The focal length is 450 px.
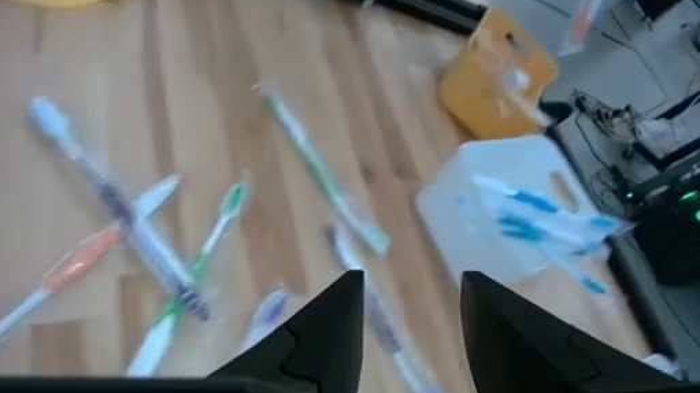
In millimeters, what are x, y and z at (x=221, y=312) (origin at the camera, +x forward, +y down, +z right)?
(305, 80, -88)

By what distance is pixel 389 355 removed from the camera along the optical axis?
1.172 feet

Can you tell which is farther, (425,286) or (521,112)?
(521,112)

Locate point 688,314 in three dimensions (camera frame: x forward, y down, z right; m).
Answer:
(2.557, 0.713, 2.051)

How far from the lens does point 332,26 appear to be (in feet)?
1.804

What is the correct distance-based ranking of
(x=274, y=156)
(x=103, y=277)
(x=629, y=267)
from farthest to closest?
(x=629, y=267)
(x=274, y=156)
(x=103, y=277)

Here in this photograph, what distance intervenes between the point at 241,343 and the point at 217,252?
6.7 cm

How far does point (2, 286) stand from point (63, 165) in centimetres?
8.7

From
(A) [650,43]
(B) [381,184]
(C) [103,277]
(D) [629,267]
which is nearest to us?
(C) [103,277]

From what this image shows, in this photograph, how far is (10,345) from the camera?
23.9 cm

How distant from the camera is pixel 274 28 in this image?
0.490 m

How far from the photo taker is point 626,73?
173.03 inches

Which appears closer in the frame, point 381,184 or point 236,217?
point 236,217

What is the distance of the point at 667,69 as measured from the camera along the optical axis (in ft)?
15.659

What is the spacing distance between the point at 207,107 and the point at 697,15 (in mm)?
6641

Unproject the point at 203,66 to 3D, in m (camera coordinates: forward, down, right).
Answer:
(0.409, -0.116, -0.131)

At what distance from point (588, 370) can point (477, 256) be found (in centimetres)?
36.0

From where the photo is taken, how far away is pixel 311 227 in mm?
381

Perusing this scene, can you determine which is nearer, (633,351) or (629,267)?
(633,351)

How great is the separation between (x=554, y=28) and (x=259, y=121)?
4234 millimetres

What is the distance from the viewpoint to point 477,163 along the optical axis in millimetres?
463

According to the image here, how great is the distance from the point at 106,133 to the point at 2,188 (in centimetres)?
7.5

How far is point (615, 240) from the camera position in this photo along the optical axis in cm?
62.4
